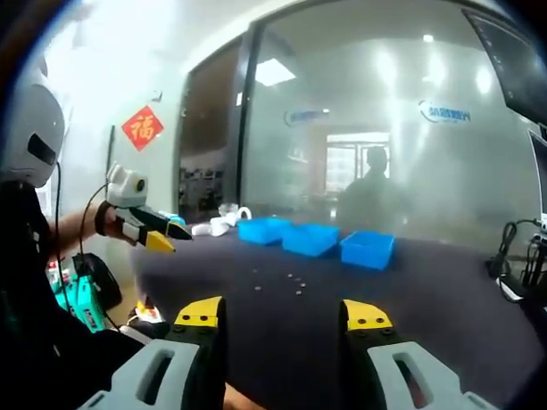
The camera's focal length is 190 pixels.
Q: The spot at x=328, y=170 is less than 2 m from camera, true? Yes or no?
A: Yes
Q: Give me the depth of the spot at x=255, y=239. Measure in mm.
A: About 570 mm
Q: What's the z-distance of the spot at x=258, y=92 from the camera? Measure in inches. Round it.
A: About 40 in
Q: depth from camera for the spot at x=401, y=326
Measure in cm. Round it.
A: About 16 cm
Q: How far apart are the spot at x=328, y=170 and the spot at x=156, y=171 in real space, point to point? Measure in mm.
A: About 1538 mm
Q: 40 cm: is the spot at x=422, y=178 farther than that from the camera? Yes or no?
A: Yes
